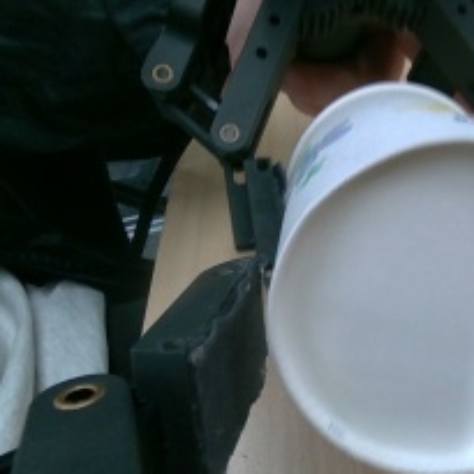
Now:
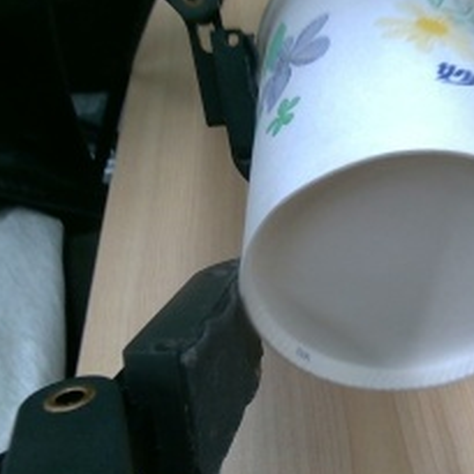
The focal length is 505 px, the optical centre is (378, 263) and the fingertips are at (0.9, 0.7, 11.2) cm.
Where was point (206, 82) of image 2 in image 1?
[237, 211]
